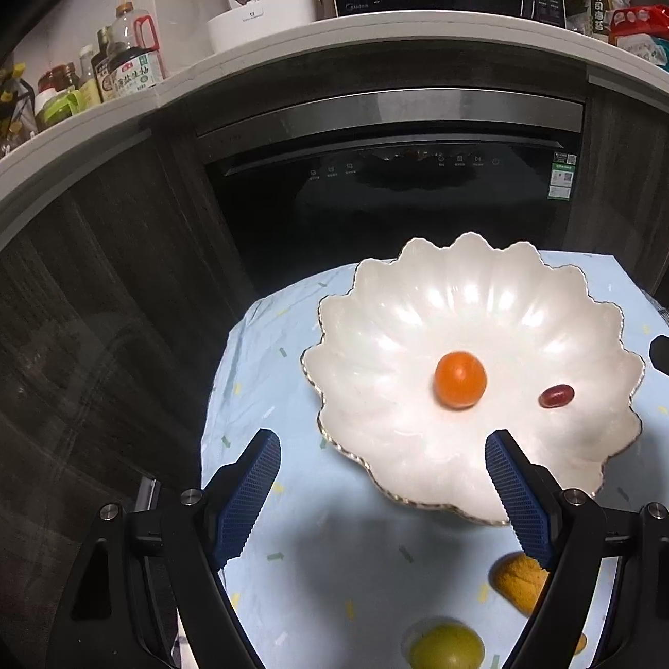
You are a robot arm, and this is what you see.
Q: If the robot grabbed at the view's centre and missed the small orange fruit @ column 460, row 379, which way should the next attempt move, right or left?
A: right
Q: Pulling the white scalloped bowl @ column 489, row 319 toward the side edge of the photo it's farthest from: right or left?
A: left
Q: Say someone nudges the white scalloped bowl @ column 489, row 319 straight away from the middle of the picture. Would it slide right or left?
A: right
